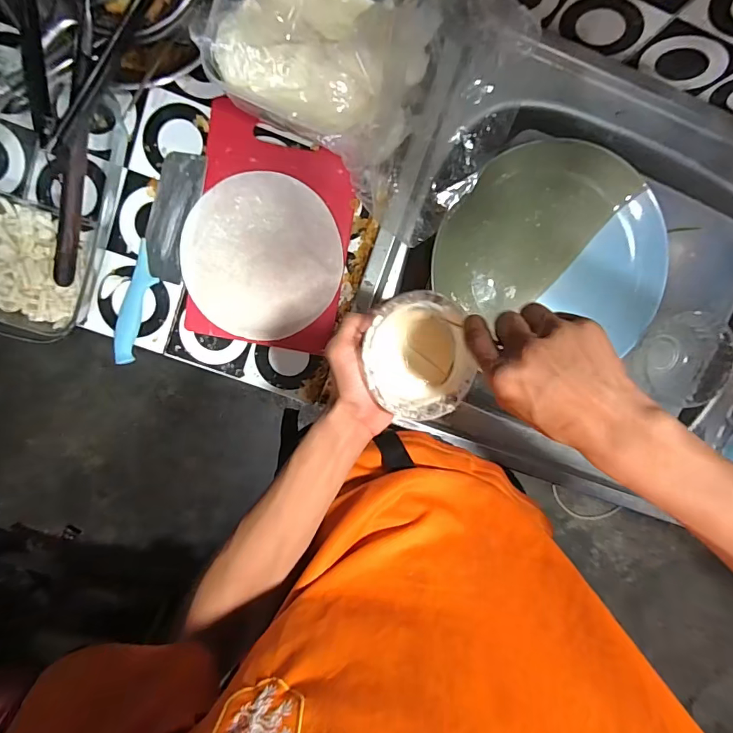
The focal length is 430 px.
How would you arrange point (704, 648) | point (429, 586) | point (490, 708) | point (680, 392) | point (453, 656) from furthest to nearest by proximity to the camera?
1. point (704, 648)
2. point (680, 392)
3. point (429, 586)
4. point (453, 656)
5. point (490, 708)

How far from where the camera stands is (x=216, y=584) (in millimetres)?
354

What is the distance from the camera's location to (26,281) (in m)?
0.50

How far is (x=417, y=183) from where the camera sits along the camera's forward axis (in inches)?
20.54

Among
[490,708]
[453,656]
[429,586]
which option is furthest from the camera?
[429,586]

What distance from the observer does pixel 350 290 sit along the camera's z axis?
1.769 ft

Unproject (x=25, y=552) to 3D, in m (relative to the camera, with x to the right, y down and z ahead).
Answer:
(-1.006, 0.549, 1.275)

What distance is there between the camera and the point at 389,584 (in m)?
0.36

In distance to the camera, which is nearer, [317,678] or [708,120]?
[317,678]

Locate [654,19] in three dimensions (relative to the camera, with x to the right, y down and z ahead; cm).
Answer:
(29.5, -35.6, 44.4)

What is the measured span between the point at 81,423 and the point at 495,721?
1.46m

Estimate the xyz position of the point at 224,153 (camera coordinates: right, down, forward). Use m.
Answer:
(-0.168, -0.251, 0.510)

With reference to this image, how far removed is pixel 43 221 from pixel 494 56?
0.55 m

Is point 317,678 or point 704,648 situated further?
point 704,648

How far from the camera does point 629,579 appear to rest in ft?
5.20

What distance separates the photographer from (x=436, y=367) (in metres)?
0.41

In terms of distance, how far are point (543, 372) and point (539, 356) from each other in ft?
0.03

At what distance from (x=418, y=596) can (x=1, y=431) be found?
1503 millimetres

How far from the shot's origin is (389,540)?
1.286ft

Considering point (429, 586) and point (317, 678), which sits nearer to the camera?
point (317, 678)

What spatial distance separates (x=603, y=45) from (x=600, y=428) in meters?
0.48

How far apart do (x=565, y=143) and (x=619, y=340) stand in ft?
0.76

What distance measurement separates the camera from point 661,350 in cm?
55.1
